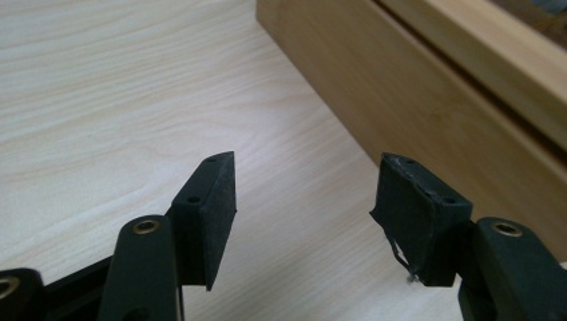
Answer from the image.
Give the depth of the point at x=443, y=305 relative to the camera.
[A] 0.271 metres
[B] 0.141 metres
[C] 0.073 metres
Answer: [B] 0.141 metres
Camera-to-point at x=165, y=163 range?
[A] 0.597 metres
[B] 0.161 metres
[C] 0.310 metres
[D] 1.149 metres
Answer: [B] 0.161 metres
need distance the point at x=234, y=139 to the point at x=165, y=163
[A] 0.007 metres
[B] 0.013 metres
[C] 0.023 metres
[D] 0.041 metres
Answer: [D] 0.041 metres
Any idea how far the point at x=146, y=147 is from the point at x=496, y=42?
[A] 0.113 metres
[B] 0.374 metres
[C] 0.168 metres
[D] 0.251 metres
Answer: [C] 0.168 metres
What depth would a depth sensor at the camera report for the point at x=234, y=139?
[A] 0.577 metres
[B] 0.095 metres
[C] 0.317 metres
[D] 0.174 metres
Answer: [D] 0.174 metres
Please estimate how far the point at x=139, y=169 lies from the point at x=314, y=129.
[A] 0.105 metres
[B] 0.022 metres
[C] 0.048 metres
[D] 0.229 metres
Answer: [A] 0.105 metres
